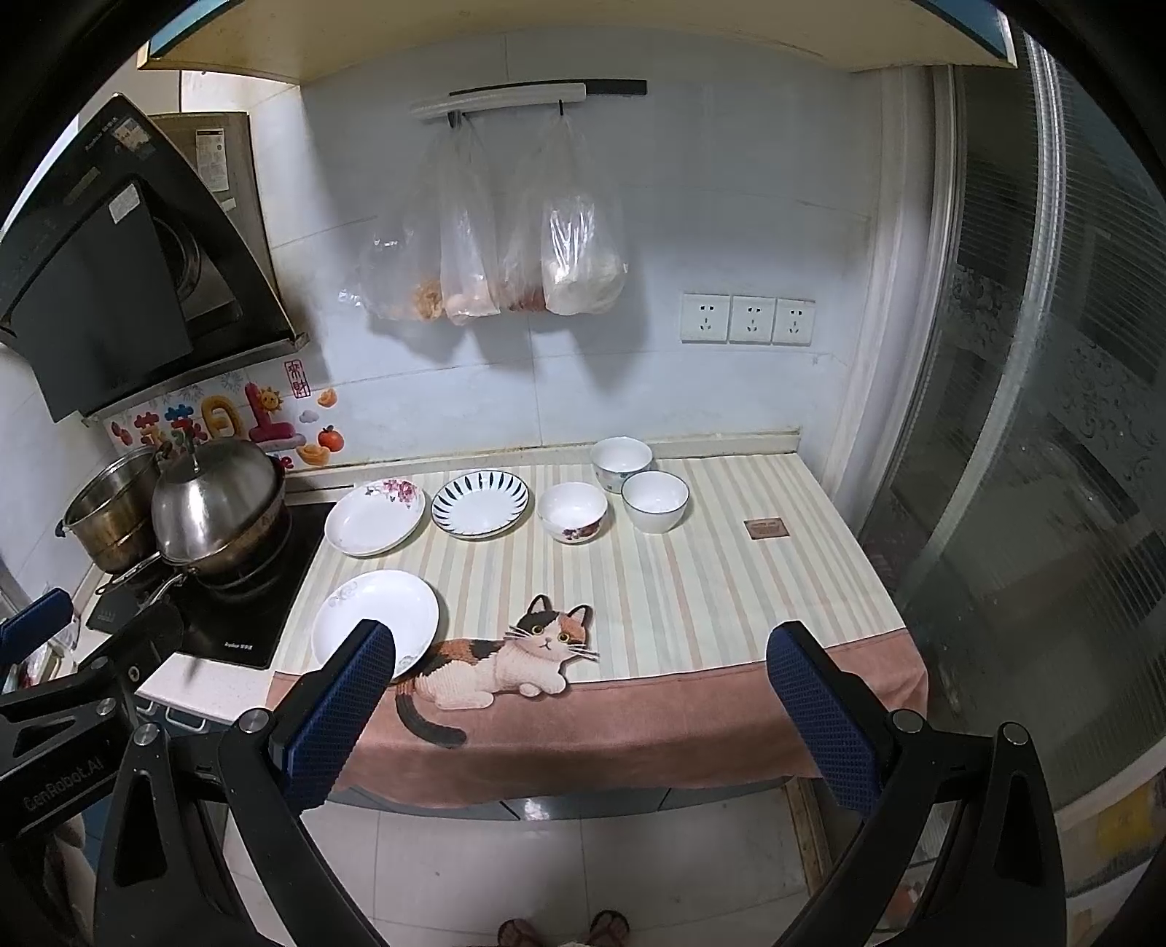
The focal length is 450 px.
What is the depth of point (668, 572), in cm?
67.8
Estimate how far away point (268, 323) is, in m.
0.568
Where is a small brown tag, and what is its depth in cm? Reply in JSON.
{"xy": [766, 527], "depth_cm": 74.0}
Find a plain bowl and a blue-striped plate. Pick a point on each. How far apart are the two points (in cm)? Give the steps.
Plain bowl: at (654, 500), depth ~ 76.6 cm
Blue-striped plate: at (479, 502), depth ~ 82.7 cm
Difference across the image ~ 31.7 cm
Depth difference = 82.7 - 76.6 = 6.1 cm
Distance = sqrt(difference across the image**2 + depth difference**2) = sqrt(31.7**2 + 6.1**2) = 32.3 cm
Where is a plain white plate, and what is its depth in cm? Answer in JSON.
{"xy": [389, 597], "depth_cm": 65.3}
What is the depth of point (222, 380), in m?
0.698
